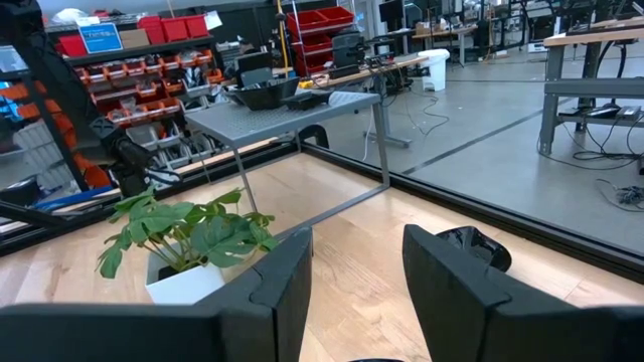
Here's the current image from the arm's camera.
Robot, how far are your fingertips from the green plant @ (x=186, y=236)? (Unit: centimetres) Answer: 24.9 cm.
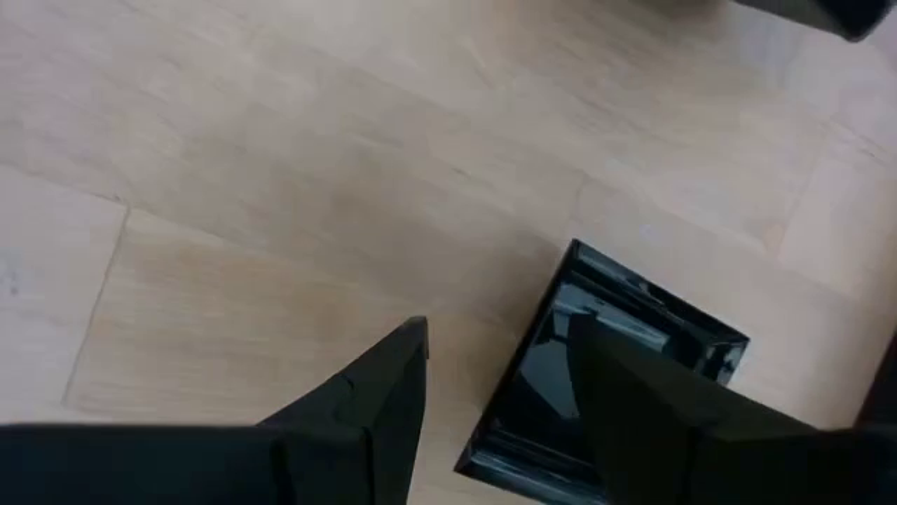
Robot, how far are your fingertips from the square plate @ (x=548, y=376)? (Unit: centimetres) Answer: 3.1 cm.
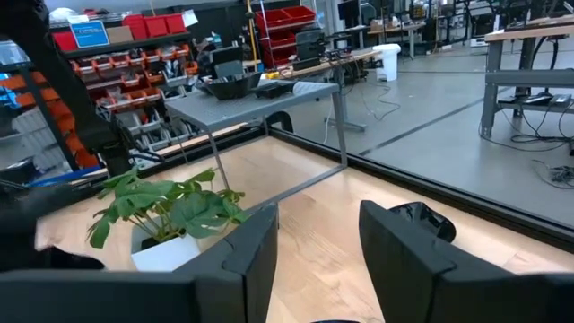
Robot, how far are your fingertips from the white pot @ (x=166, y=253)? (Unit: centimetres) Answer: 27.4 cm.
